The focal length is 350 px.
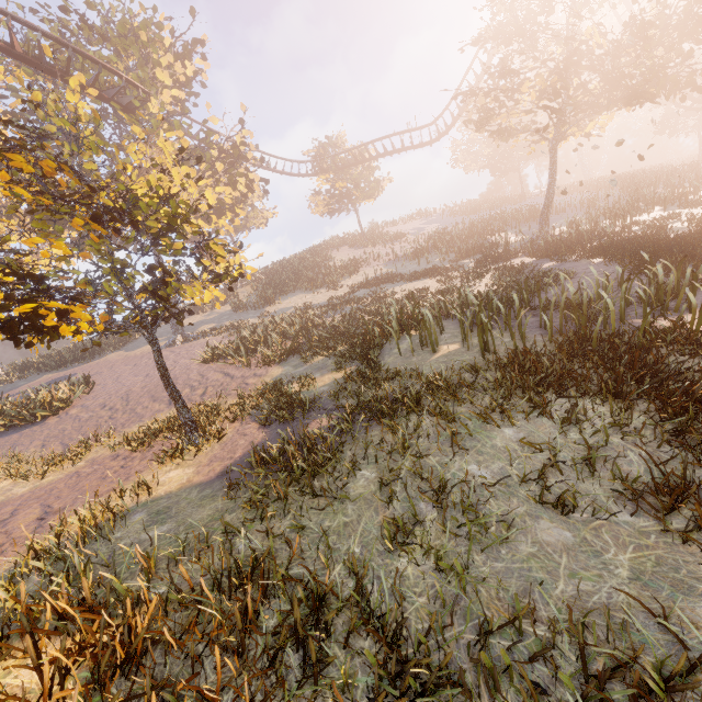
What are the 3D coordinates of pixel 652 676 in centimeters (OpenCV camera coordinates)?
(181, 196, 211)

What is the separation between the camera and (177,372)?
48.8 feet

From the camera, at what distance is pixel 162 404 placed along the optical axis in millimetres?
11875

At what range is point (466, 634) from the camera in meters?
2.77

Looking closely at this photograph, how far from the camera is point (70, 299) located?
5.53m

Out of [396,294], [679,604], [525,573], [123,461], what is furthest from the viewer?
[396,294]

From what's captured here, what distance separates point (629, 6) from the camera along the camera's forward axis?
92.8 feet

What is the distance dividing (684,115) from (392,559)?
5691 centimetres

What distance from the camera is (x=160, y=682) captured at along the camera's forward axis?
8.05 ft

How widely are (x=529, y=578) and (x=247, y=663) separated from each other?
7.95 feet

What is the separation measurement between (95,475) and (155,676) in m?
6.55

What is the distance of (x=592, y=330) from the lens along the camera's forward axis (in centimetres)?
707

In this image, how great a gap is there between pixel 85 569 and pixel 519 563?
448cm

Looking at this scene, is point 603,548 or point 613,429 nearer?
point 603,548

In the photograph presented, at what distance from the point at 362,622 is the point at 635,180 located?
42.9 m

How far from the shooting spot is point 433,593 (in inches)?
123

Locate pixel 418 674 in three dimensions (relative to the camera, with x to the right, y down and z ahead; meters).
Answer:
(0.47, 2.23, 2.42)

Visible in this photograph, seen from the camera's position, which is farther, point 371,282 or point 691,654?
point 371,282

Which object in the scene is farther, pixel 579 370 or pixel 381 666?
pixel 579 370

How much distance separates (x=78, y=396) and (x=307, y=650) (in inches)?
625

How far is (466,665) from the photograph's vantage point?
257 cm

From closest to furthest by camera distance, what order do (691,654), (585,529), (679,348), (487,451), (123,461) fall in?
(691,654) → (585,529) → (487,451) → (679,348) → (123,461)

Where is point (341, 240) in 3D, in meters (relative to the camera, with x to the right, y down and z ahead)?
(-1.23, -14.55, 46.34)
